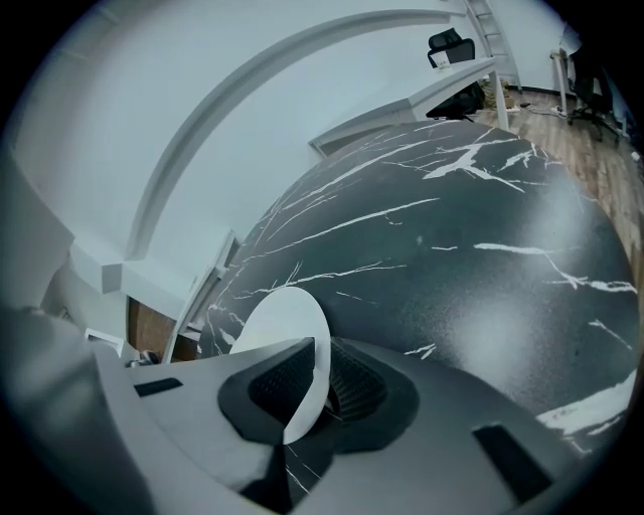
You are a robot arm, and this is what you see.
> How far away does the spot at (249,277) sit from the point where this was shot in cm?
30.8 cm
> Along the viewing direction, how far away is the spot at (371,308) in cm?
10.5 cm
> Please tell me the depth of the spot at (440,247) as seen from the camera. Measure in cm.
9.2 cm
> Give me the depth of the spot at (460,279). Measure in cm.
7.4 cm
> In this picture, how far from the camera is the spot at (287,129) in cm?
90.3 cm
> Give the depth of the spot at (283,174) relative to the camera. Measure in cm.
106.5 cm
